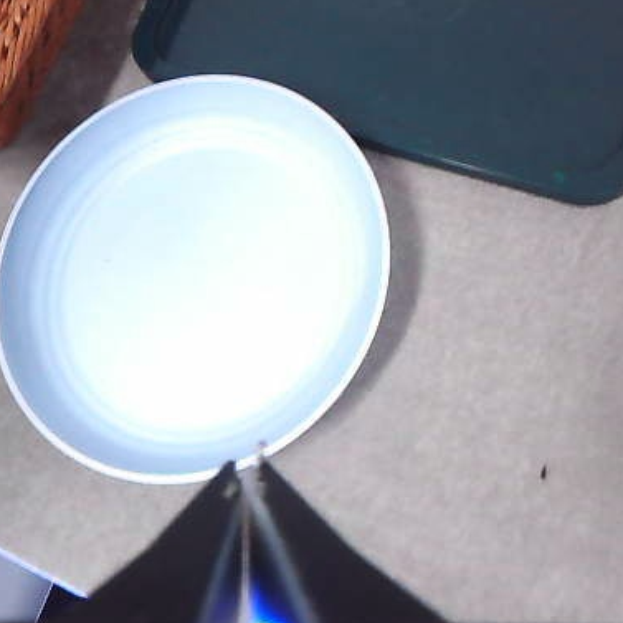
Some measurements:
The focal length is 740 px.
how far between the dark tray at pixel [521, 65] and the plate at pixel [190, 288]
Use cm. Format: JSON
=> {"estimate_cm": 18.7}
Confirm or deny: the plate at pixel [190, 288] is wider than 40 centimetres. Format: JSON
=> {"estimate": false}
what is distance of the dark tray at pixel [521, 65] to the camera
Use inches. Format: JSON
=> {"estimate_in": 13.7}
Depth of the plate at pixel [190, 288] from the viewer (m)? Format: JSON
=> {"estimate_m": 0.372}
